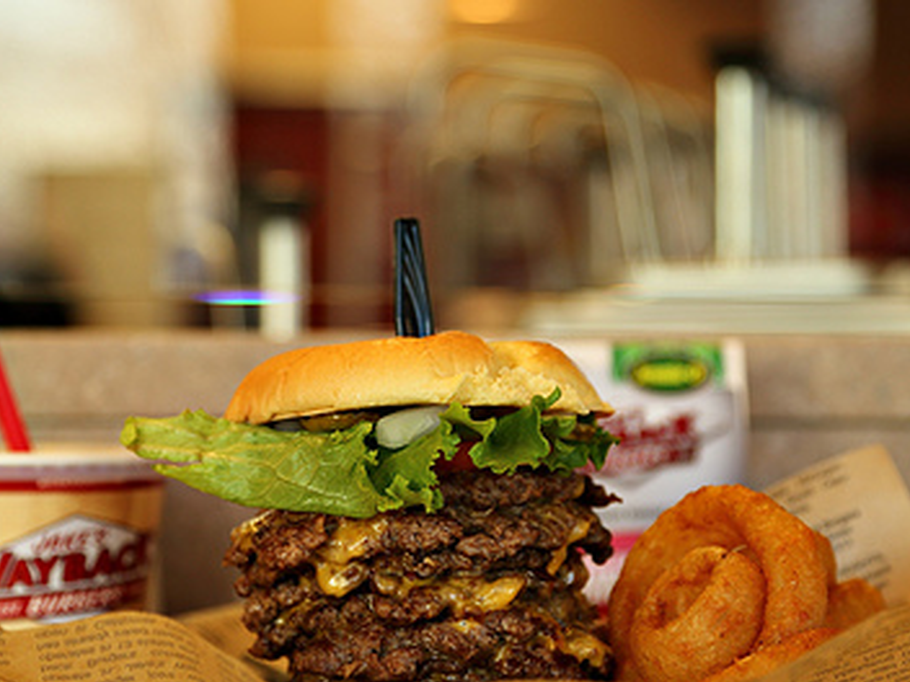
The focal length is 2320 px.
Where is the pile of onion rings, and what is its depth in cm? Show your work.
Location: (727, 592)
Edges: (608, 618), (867, 582)
Span in the image = √((867 − 608)² + (618 − 582)²) = 261 px
Physical span ≈ 7.9 cm
Distance = focal length × physical span / span in the image = 2320 × 7.9 / 261 = 70.2 cm
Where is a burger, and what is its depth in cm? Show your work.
Location: (407, 510)
Edges: (122, 437), (598, 561)
Span in the image = √((598 − 122)² + (561 − 437)²) = 492 px
Physical span ≈ 14.8 cm
Distance = focal length × physical span / span in the image = 2320 × 14.8 / 492 = 69.8 cm
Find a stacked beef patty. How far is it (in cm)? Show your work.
Location: (433, 590)
Edges: (246, 605), (608, 554)
Span in the image = √((608 − 246)² + (605 − 554)²) = 366 px
Physical span ≈ 11.0 cm
Distance = focal length × physical span / span in the image = 2320 × 11.0 / 366 = 69.7 cm
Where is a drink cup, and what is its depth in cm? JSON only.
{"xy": [27, 564], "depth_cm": 75.7}
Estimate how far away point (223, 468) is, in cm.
70.4
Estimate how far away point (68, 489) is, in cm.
76.1
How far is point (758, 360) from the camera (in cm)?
91.5
